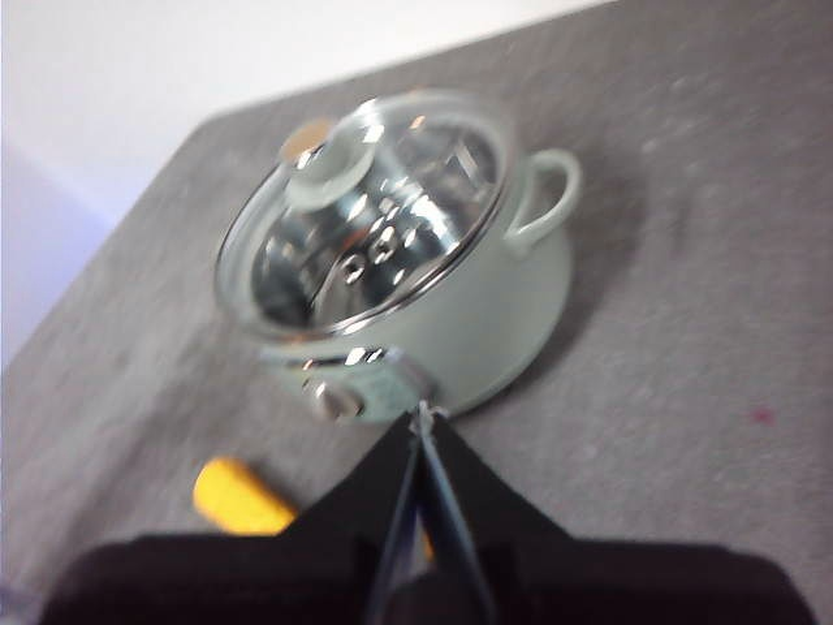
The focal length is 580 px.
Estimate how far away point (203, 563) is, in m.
0.055
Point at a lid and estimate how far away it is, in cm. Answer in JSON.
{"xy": [378, 198], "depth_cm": 48.4}
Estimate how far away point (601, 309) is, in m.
0.431
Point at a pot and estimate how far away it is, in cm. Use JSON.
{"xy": [395, 267], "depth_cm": 49.6}
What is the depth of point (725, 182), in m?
0.448
